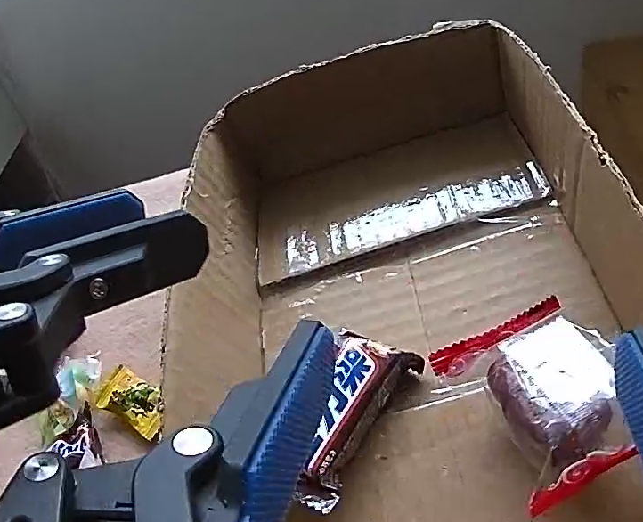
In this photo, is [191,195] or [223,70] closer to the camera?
[191,195]

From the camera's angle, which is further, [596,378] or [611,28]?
[611,28]

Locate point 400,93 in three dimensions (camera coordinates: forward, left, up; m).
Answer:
(0.291, -0.042, 0.092)

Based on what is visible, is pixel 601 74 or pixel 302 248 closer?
pixel 302 248

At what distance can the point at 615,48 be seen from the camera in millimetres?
679

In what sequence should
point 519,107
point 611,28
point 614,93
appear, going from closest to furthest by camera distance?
point 519,107 → point 614,93 → point 611,28

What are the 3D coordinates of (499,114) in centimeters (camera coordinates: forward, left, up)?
(29.4, -10.0, 8.4)

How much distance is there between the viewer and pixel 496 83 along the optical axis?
0.280 meters

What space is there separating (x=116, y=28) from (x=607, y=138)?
74.0cm

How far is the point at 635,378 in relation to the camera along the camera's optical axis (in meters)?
0.094

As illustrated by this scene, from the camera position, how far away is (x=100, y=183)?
0.991 m

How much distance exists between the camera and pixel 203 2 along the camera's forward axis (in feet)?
2.309

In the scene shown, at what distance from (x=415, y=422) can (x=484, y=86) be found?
186 mm

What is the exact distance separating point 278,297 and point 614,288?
0.158m

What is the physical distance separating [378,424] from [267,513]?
0.444ft

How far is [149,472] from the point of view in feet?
0.257

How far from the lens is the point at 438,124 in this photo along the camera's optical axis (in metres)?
0.302

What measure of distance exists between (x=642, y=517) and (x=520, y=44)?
212 millimetres

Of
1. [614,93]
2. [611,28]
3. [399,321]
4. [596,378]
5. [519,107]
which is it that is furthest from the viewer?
[611,28]

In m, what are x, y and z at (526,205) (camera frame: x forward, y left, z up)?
(0.250, -0.098, 0.026)

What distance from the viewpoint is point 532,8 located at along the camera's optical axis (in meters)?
0.669

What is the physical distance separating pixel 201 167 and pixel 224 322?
8.0cm

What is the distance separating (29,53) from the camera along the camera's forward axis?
30.77 inches
